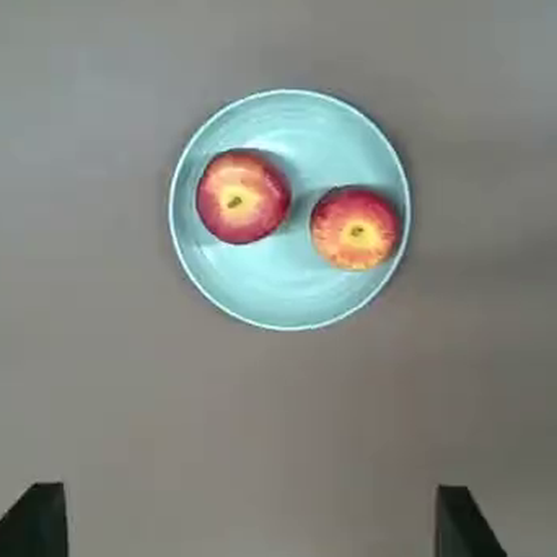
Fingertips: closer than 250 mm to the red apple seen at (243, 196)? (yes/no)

no

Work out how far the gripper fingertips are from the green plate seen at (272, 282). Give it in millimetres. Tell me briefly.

403 mm, roughly.

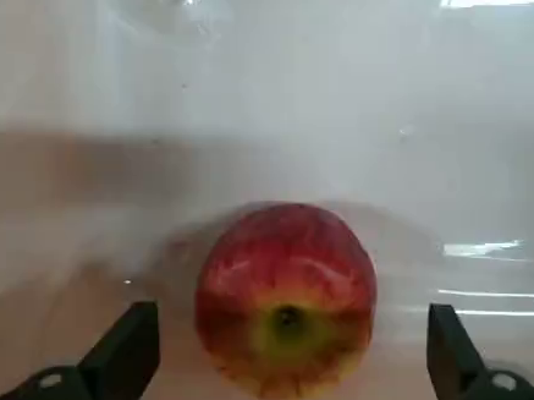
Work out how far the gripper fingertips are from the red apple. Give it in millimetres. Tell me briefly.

11 mm, roughly.

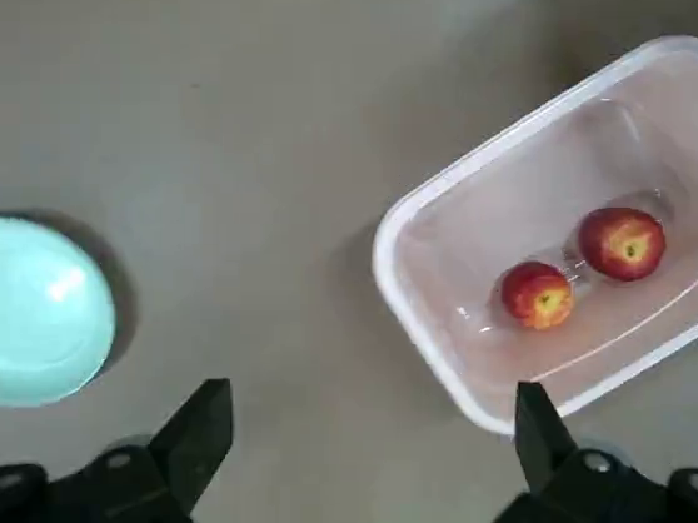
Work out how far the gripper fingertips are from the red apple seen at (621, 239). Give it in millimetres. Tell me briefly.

399 mm, roughly.

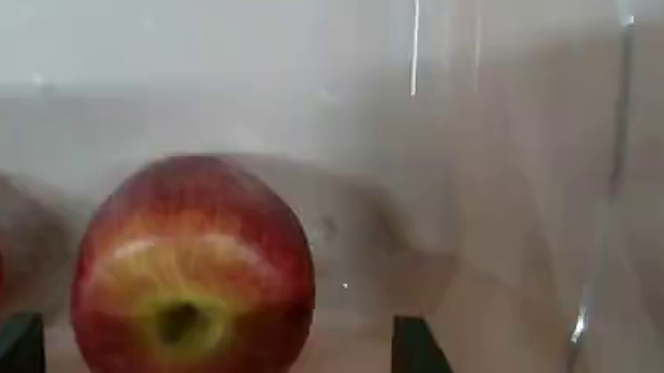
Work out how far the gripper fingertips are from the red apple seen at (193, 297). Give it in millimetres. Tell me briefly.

17 mm, roughly.

